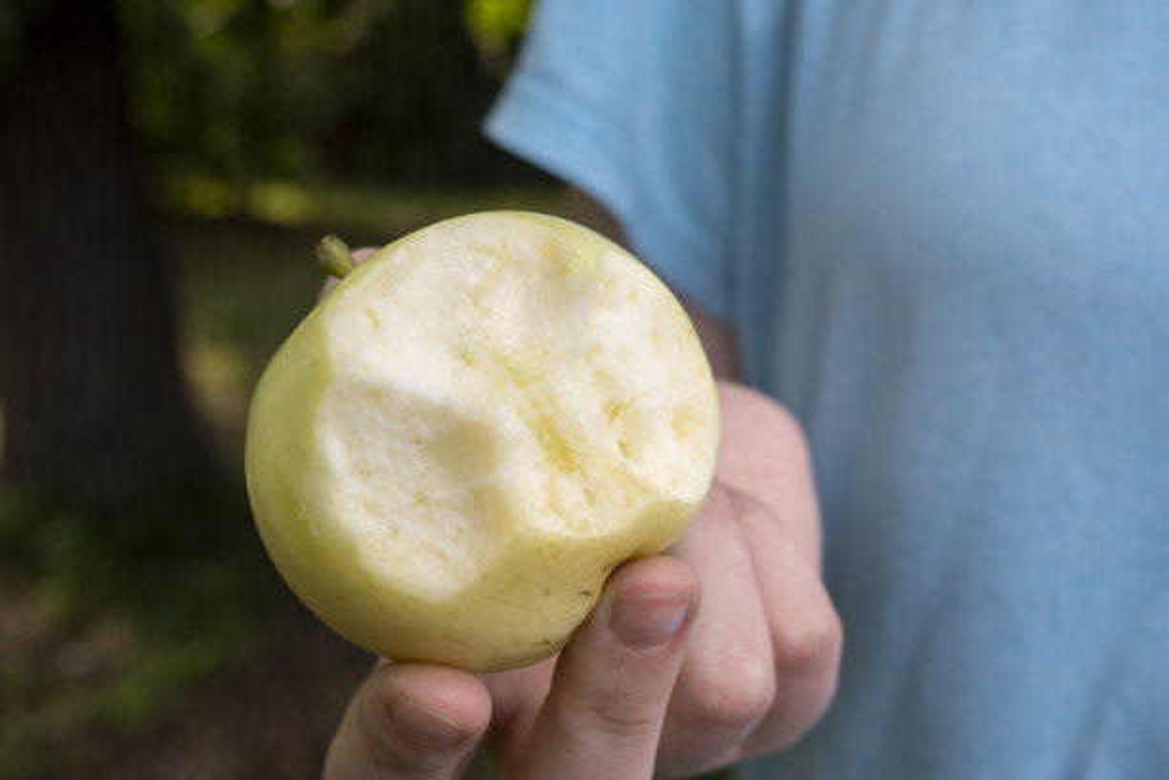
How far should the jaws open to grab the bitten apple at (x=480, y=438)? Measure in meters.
0.070 metres
